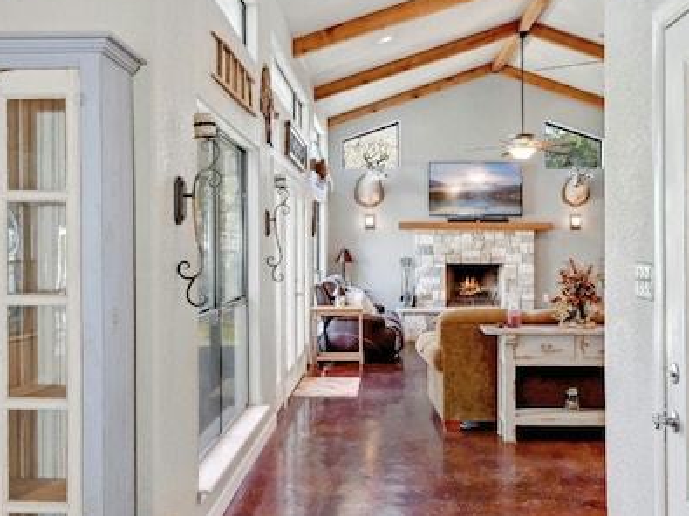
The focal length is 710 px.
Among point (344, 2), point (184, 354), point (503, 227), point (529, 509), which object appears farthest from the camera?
point (503, 227)

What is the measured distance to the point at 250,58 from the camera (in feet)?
15.9

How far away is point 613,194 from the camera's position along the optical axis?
2.50m

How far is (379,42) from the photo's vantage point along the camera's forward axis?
25.2 ft

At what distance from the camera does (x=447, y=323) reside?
5.27m

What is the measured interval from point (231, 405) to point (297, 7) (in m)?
3.35

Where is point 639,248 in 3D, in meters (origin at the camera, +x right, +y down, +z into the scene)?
(0.95, -0.03, 2.24)

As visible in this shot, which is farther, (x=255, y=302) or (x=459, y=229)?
(x=459, y=229)

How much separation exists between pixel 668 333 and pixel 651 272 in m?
0.22

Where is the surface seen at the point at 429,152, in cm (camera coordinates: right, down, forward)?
(129, -159, 1060)

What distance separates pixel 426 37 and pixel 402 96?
2393 millimetres

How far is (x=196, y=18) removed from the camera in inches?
124

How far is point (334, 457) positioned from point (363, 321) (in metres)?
3.76

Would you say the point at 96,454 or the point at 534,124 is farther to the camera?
the point at 534,124

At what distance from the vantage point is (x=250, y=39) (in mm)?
5028

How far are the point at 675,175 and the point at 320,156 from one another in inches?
305

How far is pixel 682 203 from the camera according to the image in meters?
1.90

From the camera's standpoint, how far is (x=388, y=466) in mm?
4431

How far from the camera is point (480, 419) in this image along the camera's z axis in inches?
207

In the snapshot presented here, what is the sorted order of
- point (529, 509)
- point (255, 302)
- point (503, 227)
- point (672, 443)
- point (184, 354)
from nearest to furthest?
1. point (672, 443)
2. point (184, 354)
3. point (529, 509)
4. point (255, 302)
5. point (503, 227)

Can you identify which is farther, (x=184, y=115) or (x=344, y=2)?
(x=344, y=2)

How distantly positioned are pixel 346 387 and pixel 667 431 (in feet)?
16.8

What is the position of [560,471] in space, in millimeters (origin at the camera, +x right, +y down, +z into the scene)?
(1335, 1318, 4301)
